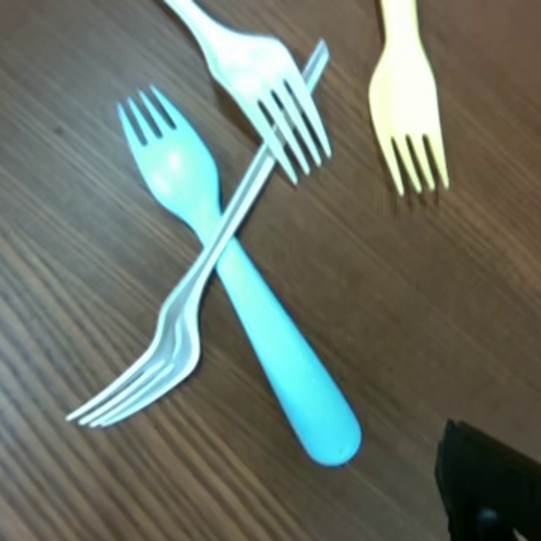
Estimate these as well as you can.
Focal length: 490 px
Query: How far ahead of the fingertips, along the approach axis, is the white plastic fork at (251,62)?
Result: Something like 0.12 m.
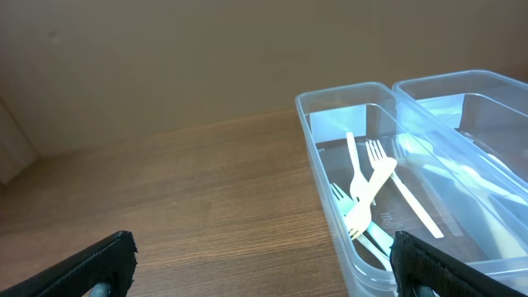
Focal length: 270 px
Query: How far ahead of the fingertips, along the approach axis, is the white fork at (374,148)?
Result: Something like 0.30 m.
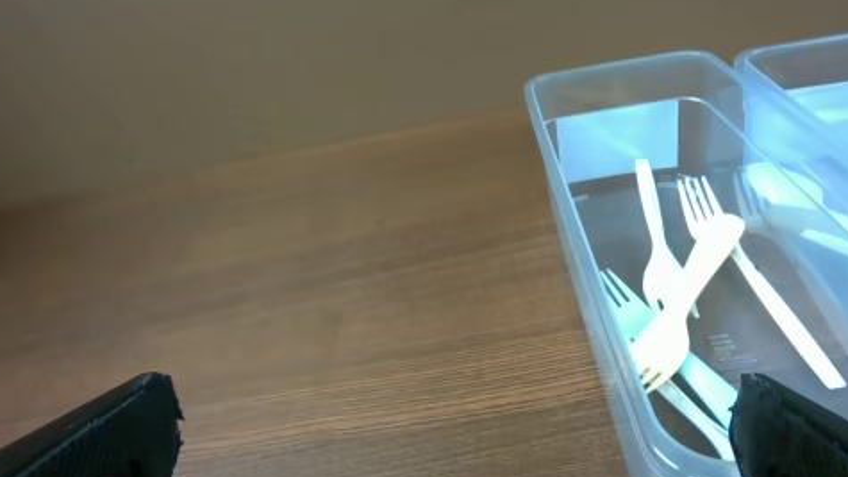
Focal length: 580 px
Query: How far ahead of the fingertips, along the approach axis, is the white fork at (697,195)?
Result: Something like 0.30 m.
